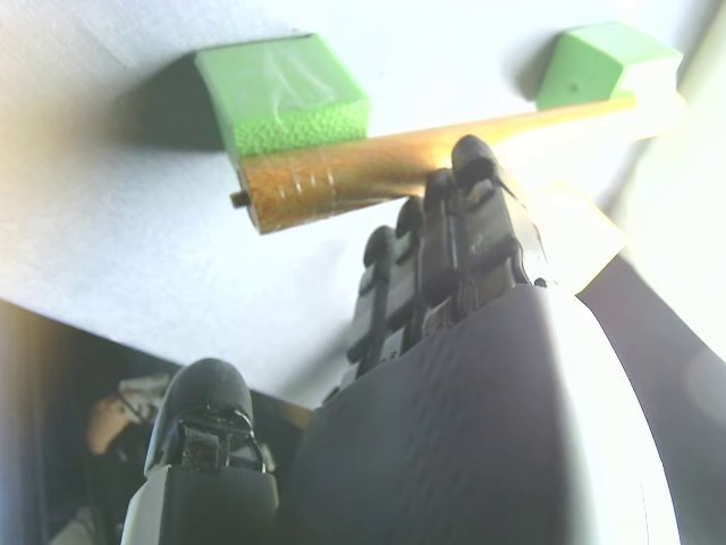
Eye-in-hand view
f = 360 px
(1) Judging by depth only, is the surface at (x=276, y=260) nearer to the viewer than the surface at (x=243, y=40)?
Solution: no
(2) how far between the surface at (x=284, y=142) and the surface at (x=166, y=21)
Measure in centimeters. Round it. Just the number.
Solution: 6
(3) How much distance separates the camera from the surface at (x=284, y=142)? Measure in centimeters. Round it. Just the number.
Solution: 11
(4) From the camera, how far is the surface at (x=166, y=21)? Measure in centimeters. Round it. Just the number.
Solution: 11
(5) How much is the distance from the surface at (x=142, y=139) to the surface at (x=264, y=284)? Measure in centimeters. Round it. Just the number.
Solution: 11
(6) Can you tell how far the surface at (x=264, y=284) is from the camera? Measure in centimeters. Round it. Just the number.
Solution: 23
